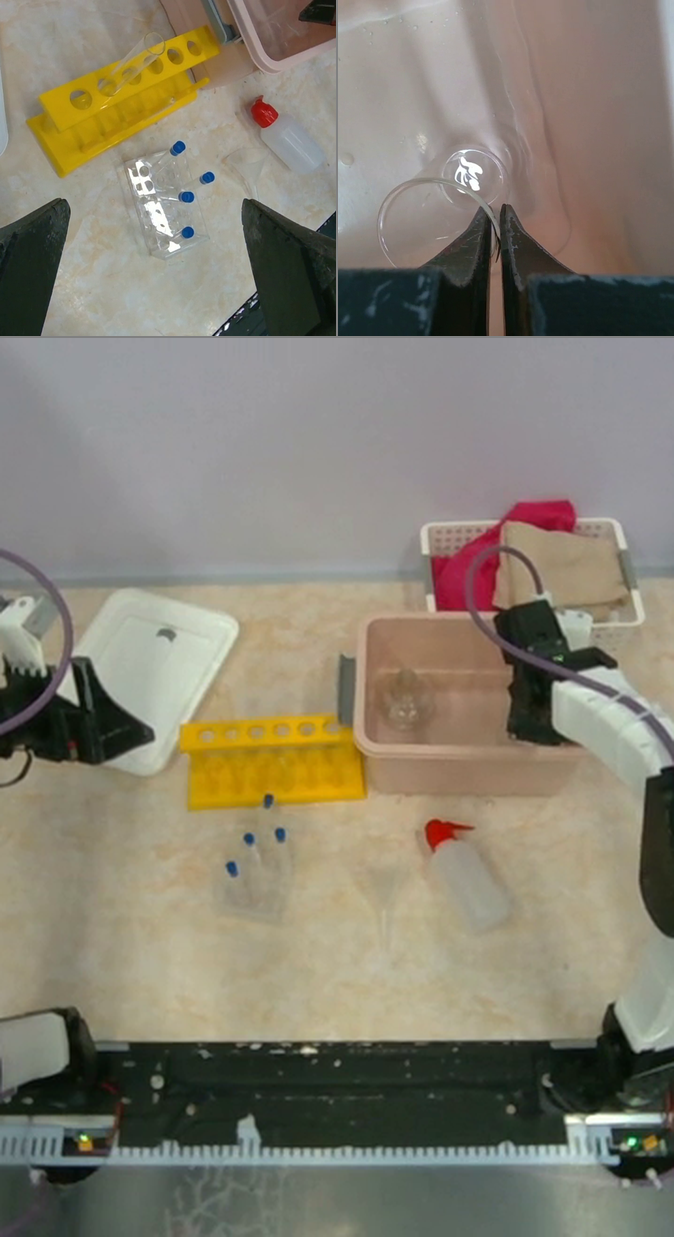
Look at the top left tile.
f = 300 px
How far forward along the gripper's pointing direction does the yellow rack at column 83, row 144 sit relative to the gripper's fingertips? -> Approx. 17.8cm.
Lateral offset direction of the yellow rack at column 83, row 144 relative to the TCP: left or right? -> Left.
